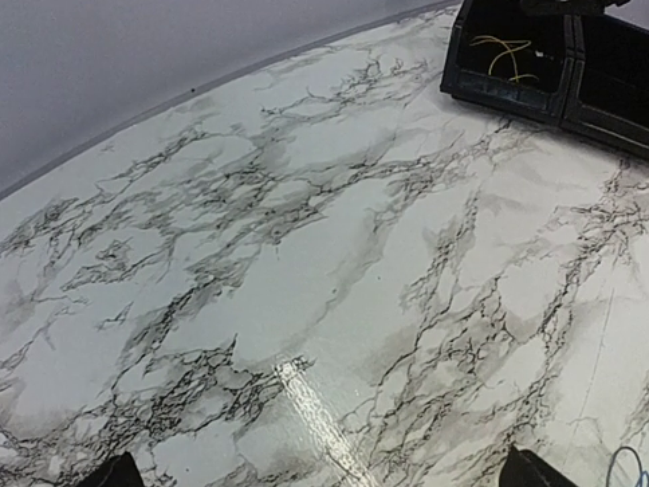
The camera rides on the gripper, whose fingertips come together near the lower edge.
1. Relative to the TCP, is the black compartment bin @ (503,86) off to the right?
Options: No | Yes
Yes
2. How far forward must the end effector still travel before its fingertips come level with the black compartment bin @ (503,86)?
Options: 15 centimetres | 35 centimetres | 9 centimetres | 23 centimetres
35 centimetres
3. How far above or below the gripper's pointing line does the black compartment bin @ (503,86) sit in the in-hand camera?
Options: 7 centimetres down | 7 centimetres up
7 centimetres up
